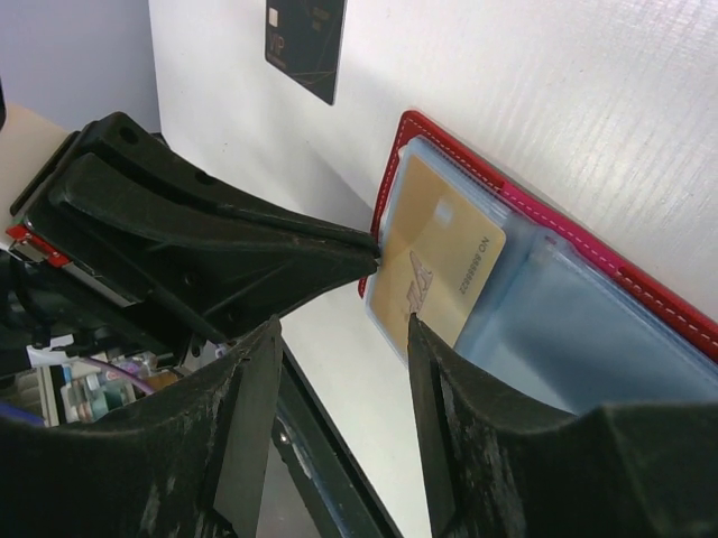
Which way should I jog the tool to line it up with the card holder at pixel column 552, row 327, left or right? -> right
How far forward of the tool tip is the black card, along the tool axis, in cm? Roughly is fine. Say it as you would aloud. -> sixteen centimetres
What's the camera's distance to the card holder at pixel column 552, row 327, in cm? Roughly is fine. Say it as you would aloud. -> fourteen centimetres
